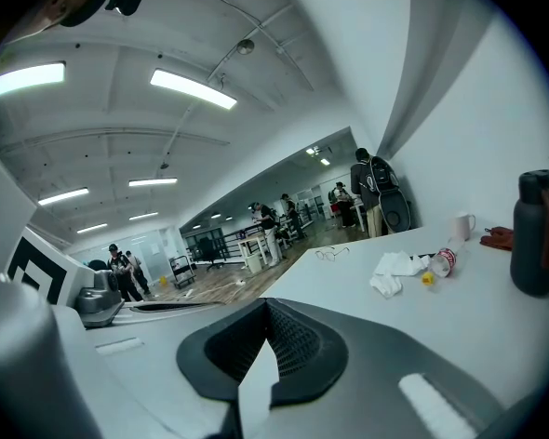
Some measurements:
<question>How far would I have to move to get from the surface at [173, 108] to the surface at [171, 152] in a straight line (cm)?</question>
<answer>113.8 cm</answer>
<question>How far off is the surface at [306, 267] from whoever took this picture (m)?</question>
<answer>0.649 m</answer>
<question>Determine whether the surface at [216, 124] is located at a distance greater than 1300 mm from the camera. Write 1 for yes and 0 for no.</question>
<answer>1</answer>
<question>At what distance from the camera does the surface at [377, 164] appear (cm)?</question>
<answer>124.8 cm</answer>
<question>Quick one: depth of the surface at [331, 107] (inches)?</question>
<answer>76.0 in</answer>
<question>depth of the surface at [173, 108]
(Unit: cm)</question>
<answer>166.2 cm</answer>
